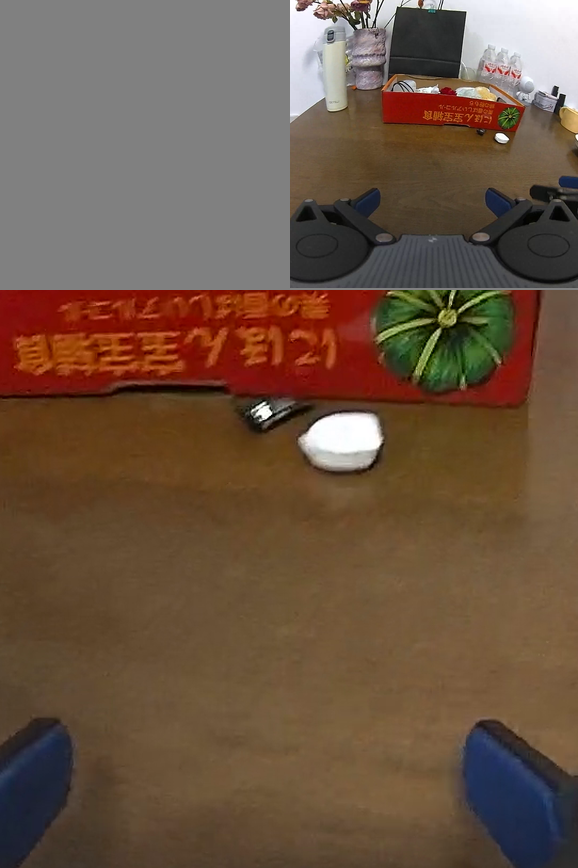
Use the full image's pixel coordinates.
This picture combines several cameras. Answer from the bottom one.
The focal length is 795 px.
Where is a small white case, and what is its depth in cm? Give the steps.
Pixel: (343, 442)
Edge pixels: (298, 442), (384, 442)
Apparent size = 384 − 298 = 86 px
Physical size ≈ 3.2 cm
Distance from the camera = focal length × physical size / apparent size = 795 × 3.2 / 86 = 29.6 cm
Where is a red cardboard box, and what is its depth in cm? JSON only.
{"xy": [204, 348], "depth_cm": 34.0}
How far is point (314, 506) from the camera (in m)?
0.28
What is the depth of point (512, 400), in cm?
32.5
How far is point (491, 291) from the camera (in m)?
0.30
